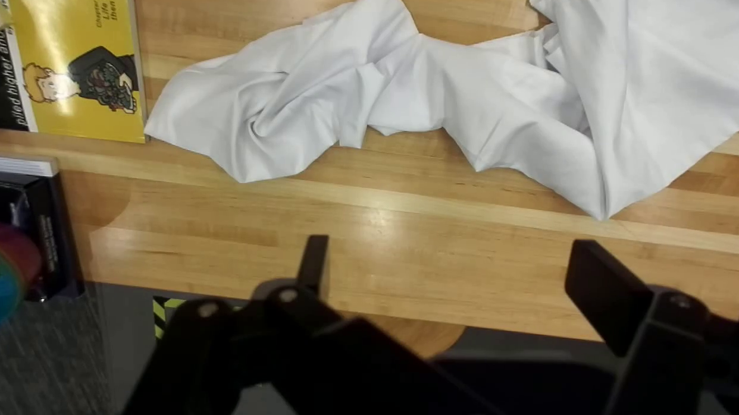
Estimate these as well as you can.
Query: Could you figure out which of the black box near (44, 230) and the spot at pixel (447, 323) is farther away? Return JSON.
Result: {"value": "spot at pixel (447, 323)"}
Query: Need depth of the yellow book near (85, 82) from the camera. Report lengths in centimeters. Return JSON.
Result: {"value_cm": 49.3}
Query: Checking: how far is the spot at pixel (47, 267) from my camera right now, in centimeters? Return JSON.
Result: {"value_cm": 55.3}
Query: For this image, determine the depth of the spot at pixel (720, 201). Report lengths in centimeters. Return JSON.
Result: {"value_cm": 54.9}
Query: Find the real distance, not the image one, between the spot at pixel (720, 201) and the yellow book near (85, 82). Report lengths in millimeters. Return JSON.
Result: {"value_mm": 776}
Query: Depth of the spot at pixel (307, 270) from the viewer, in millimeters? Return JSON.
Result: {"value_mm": 129}
